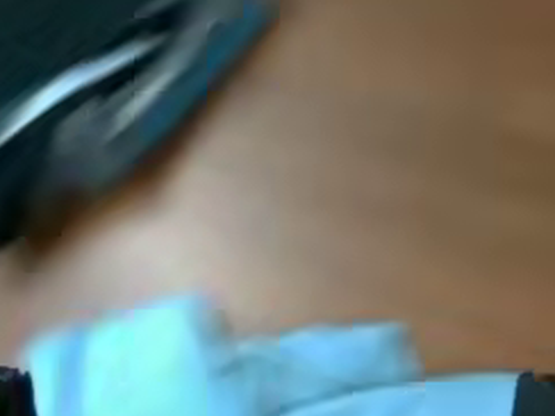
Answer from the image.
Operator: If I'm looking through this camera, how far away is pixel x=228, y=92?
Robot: 24.5 inches
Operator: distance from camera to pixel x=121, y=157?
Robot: 22.9 inches
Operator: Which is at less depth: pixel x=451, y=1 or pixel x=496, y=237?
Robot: pixel x=496, y=237
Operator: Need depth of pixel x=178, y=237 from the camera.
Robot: 22.5 inches
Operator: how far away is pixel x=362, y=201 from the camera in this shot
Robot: 21.5 inches
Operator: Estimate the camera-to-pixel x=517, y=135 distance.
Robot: 21.2 inches
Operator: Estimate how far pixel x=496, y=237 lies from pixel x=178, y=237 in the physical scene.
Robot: 9.2 inches
